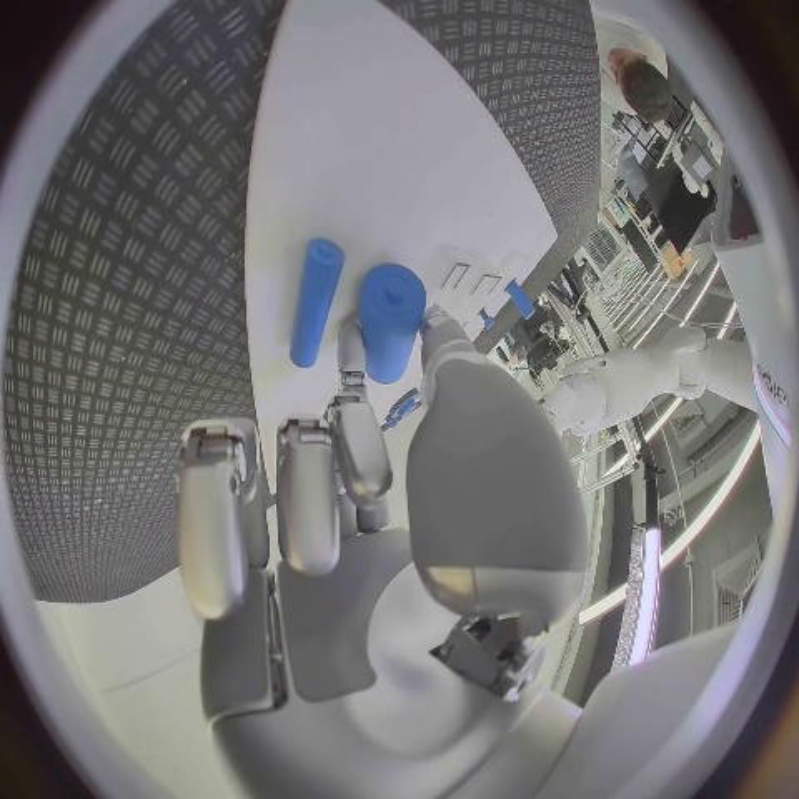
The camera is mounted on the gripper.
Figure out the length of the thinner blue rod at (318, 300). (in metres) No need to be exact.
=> Looks like 0.05 metres.
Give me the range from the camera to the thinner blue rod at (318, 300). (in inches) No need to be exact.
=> About 3 inches.
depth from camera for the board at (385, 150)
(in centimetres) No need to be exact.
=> Somewhere near 6 centimetres.
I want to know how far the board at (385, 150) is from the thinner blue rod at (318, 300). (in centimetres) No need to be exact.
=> My estimate is 5 centimetres.
